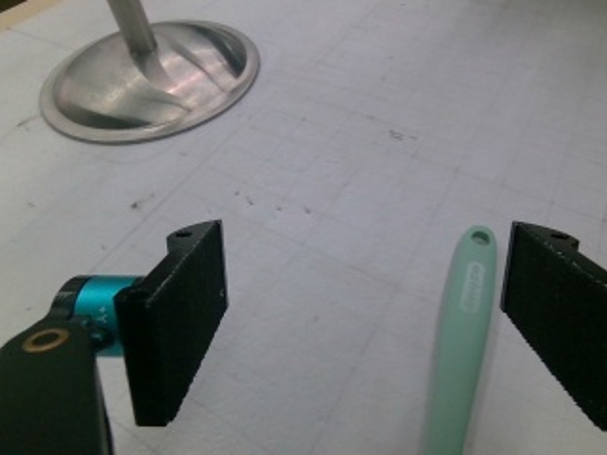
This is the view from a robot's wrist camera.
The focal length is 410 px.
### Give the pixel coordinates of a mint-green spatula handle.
column 459, row 345

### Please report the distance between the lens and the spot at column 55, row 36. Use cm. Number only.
34.5

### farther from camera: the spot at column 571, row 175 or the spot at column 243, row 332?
spot at column 571, row 175

